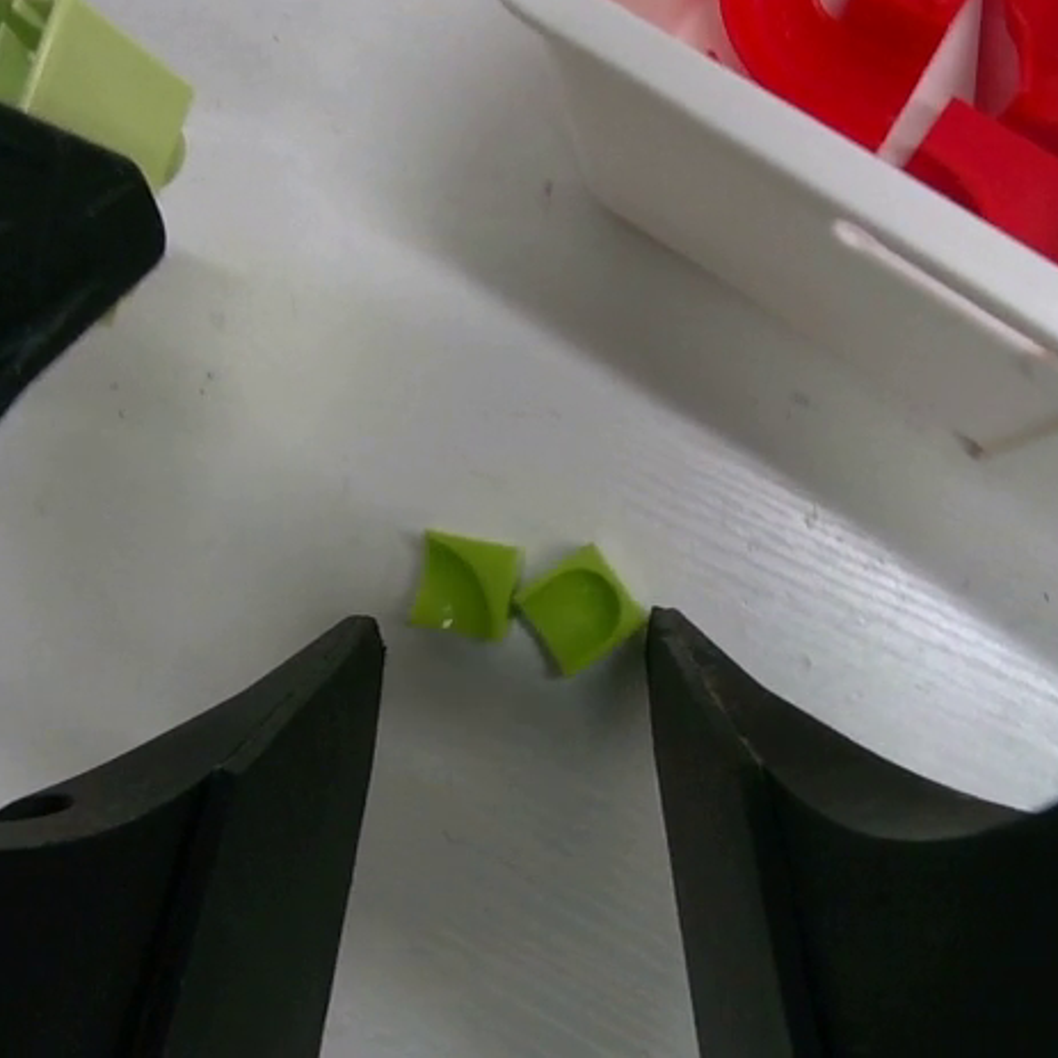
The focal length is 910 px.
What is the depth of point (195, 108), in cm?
16.8
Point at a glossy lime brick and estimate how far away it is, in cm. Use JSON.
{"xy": [28, 46], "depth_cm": 10.1}
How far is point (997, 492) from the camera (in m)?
0.151
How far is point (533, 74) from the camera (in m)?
0.164
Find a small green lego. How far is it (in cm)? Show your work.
Pixel: (581, 613)
Edges: (552, 570), (610, 652)
Span in the image = sqrt((610 - 552)^2 + (652 - 570)^2) = 100 px
Actual span: about 1.7 cm
Depth = focal length * actual span / span in the image = 910 * 1.7 / 100 = 15.5 cm
